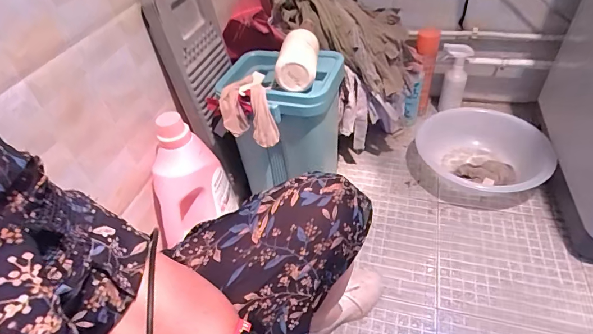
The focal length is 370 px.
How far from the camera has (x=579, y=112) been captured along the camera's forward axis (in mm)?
1007

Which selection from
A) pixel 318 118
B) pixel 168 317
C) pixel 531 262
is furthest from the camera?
pixel 531 262

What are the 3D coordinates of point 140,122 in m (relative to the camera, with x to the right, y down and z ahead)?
(-0.298, -0.084, 0.712)

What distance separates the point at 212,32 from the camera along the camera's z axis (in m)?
0.826

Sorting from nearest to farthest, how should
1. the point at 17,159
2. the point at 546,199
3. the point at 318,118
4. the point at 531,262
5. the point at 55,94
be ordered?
the point at 17,159 < the point at 55,94 < the point at 318,118 < the point at 531,262 < the point at 546,199

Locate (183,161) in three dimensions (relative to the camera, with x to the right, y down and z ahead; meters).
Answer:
(-0.221, -0.012, 0.731)

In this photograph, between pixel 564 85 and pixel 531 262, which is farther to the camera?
pixel 564 85

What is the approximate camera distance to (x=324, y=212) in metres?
0.383

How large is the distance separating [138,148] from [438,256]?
68.6 cm

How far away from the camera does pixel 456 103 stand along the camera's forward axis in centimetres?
117.4

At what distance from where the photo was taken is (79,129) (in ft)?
1.902

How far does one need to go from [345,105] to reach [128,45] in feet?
1.594

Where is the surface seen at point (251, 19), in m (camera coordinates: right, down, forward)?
(-0.104, -0.344, 0.871)

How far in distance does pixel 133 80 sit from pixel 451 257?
767 millimetres

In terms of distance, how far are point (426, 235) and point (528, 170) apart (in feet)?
1.269

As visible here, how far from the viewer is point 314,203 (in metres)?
0.387

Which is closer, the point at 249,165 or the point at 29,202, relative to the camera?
the point at 29,202

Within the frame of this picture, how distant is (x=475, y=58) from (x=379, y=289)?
0.747 meters

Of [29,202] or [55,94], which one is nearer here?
[29,202]

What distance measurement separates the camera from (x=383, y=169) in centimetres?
107.6

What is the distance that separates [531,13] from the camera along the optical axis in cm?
110.2

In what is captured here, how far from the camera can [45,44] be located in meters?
0.505

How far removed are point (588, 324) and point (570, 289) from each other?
71mm
